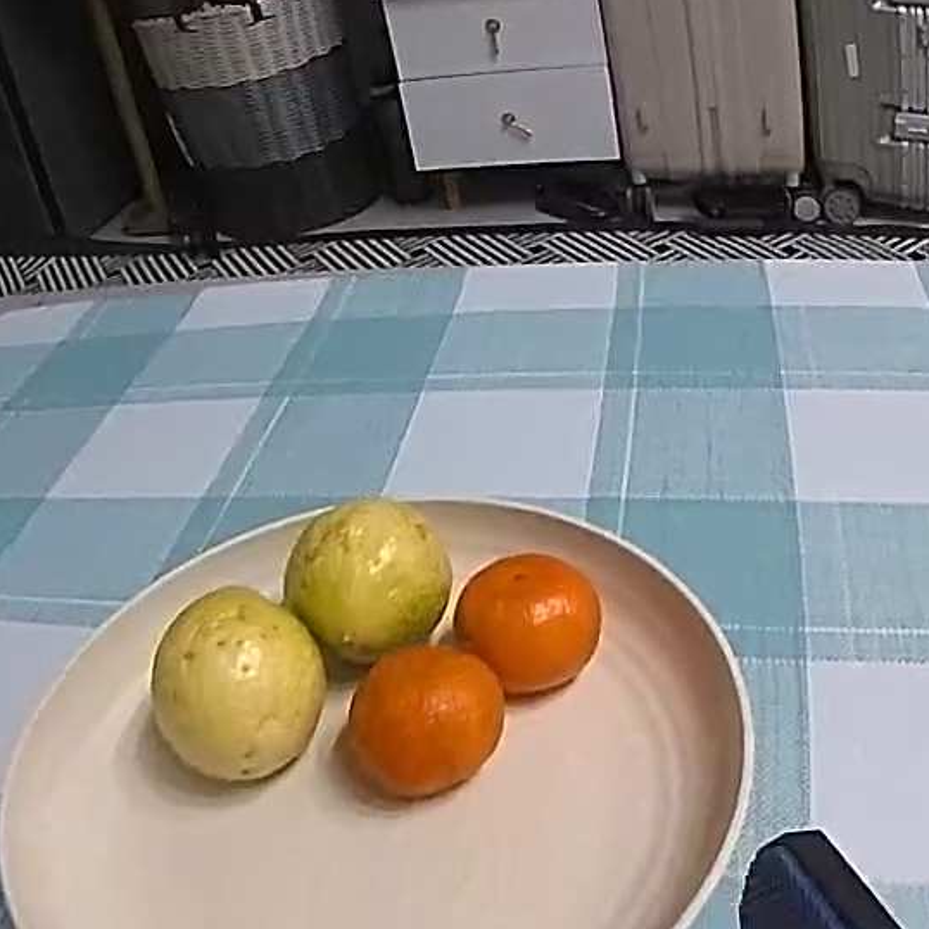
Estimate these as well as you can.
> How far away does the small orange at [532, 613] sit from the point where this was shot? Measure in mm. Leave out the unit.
273
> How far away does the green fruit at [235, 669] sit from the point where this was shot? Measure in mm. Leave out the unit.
265
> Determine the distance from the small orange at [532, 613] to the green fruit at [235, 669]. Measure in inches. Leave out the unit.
3
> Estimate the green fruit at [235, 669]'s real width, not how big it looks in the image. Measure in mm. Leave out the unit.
45
